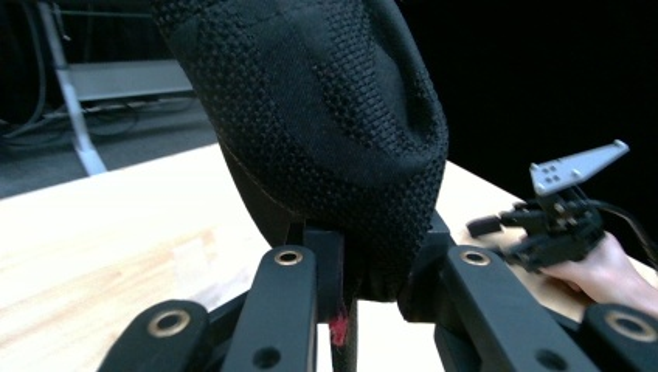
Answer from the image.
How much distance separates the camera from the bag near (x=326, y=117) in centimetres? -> about 7.1 cm
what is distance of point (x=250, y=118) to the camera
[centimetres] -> about 6.9 cm
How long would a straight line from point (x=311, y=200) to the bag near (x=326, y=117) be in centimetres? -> about 1.8 cm
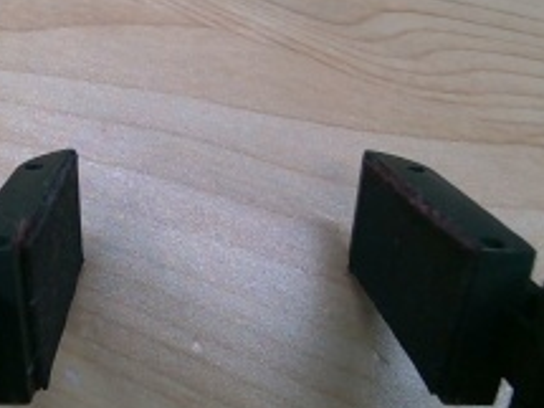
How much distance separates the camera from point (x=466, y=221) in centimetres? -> about 7.8 cm
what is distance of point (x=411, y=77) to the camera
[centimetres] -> about 14.4 cm
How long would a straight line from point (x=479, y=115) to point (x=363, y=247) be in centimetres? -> about 5.9 cm
